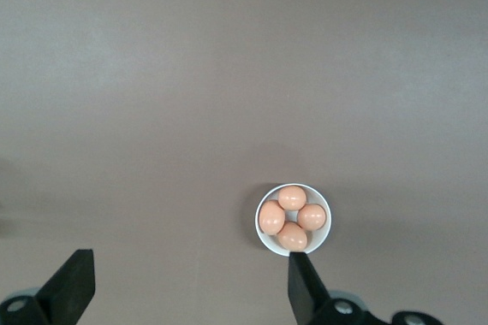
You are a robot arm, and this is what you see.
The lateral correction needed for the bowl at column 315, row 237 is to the right.
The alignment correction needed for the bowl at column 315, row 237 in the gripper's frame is 17 cm to the right and 14 cm down.
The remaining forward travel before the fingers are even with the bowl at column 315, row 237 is 35 cm.
